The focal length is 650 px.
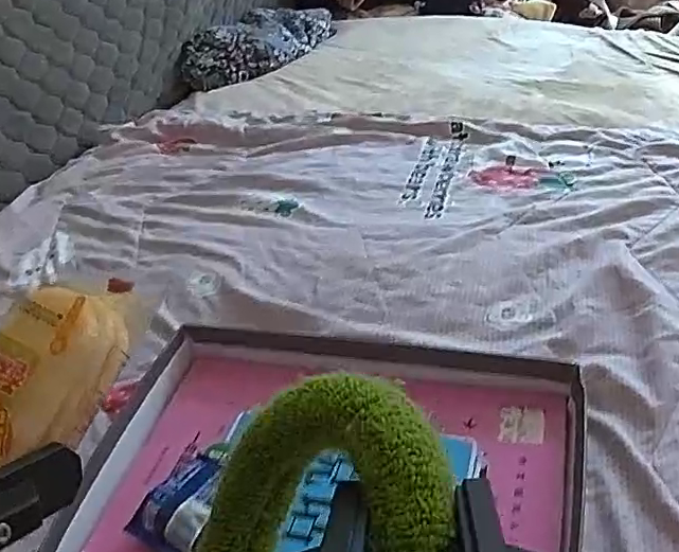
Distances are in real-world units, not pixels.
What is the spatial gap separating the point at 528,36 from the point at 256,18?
0.614 m

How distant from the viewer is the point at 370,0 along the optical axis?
1.685 m

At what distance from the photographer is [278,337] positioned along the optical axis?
1.604ft

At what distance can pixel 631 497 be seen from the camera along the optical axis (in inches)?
13.94

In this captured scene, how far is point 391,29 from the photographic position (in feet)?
4.815

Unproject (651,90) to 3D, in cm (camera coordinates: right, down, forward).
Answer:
(52.6, -33.1, 99.7)

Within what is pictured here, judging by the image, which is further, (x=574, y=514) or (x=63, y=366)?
(x=574, y=514)

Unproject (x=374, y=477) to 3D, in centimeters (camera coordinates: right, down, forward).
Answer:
(0.6, 3.5, 10.9)

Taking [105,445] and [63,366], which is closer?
[63,366]

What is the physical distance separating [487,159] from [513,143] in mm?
48

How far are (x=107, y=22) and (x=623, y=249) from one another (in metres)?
0.952

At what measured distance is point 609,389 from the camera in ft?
1.394

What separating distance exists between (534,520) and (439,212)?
0.366 m

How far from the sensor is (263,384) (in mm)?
479

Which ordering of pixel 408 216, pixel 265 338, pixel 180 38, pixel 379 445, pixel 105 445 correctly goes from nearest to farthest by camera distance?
1. pixel 379 445
2. pixel 105 445
3. pixel 265 338
4. pixel 408 216
5. pixel 180 38

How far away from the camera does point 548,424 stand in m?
0.412

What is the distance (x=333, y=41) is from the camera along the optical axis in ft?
4.648

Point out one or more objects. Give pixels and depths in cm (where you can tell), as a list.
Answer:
- pink tray (530, 494): 36.7 cm
- fuzzy green ring (409, 546)
- blue packet (173, 512): 36.3 cm
